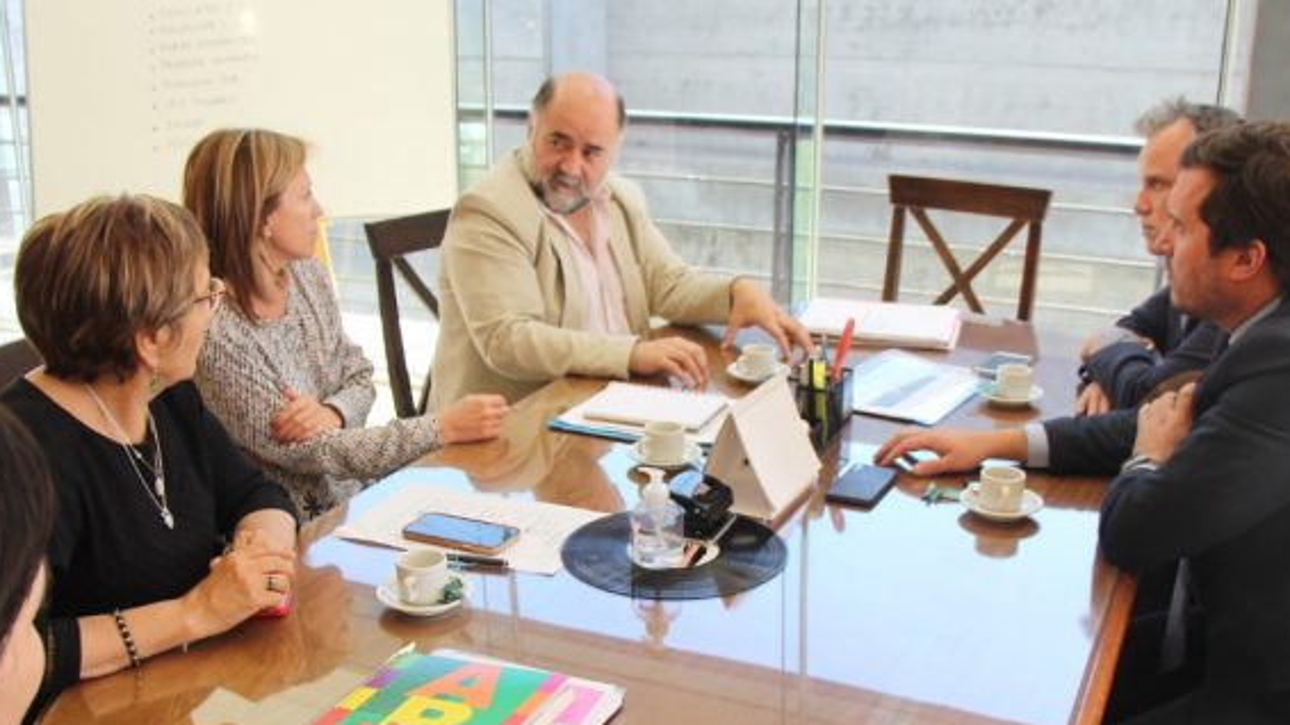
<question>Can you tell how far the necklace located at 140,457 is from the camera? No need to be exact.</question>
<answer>247 centimetres.</answer>
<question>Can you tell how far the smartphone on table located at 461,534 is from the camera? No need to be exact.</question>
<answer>250 centimetres.</answer>
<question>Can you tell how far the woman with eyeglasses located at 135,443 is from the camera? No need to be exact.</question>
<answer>248 centimetres.</answer>
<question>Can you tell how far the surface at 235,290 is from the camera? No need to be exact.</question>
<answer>293 centimetres.</answer>
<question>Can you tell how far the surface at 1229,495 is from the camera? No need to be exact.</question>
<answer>237 centimetres.</answer>
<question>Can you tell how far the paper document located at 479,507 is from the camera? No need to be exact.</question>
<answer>263 centimetres.</answer>
